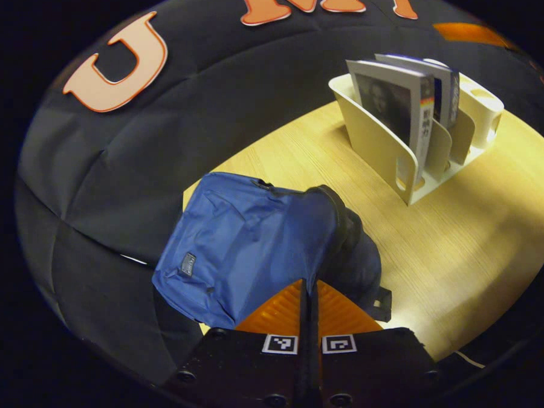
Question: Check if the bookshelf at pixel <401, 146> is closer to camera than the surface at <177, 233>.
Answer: Yep

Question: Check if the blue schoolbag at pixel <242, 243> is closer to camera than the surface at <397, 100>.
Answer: Nope

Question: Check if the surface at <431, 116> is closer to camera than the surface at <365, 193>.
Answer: Yep

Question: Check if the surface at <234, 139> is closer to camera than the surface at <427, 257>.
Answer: Nope

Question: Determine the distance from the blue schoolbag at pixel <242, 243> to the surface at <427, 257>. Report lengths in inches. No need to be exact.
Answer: 13 in

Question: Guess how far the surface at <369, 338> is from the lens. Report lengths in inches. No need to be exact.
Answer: 2 in

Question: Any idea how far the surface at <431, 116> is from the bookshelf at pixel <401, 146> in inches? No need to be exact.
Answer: 3 in

